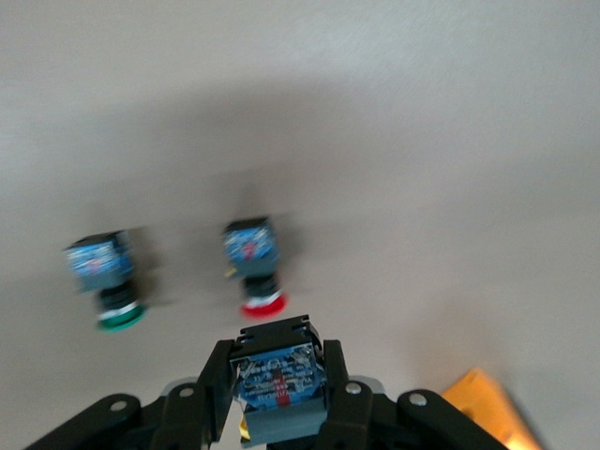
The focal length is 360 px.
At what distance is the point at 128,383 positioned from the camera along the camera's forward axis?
0.365 m

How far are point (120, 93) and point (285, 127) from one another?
12.2 cm

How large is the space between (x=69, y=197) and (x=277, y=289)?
185 mm

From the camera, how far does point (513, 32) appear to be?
9.52 inches

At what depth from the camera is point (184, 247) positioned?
1.008 feet

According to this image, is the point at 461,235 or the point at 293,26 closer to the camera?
the point at 293,26

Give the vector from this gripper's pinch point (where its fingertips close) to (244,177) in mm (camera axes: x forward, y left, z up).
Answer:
(120, 34, 98)

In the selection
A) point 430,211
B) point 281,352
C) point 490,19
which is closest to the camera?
point 281,352

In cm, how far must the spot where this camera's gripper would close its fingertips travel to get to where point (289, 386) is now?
2.4

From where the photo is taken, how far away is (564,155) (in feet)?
0.890

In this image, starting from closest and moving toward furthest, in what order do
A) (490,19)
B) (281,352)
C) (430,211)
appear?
(281,352), (490,19), (430,211)

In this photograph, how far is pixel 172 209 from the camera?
0.295 m

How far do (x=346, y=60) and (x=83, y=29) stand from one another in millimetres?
182

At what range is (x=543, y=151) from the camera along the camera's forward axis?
27.1 cm

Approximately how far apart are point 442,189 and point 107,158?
263mm

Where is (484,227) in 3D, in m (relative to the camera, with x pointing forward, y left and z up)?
(0.294, -0.148, -0.001)

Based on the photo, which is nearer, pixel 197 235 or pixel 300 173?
pixel 300 173

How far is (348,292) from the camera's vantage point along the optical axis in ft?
1.050

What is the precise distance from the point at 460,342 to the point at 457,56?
9.70 inches

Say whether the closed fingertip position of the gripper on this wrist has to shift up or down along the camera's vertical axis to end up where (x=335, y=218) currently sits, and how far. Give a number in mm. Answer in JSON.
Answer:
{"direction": "up", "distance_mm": 66}

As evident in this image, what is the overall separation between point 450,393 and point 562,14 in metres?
0.326

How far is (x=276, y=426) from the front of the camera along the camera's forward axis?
0.140m

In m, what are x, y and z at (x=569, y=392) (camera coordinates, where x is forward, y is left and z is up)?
(0.356, -0.265, -0.164)

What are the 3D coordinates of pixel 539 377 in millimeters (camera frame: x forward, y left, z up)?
(350, -232, -147)

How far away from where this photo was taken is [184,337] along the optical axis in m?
0.343

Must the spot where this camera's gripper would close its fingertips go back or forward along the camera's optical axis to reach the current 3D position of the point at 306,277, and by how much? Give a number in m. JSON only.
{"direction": "forward", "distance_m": 0.152}

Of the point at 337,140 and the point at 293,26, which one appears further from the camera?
the point at 337,140
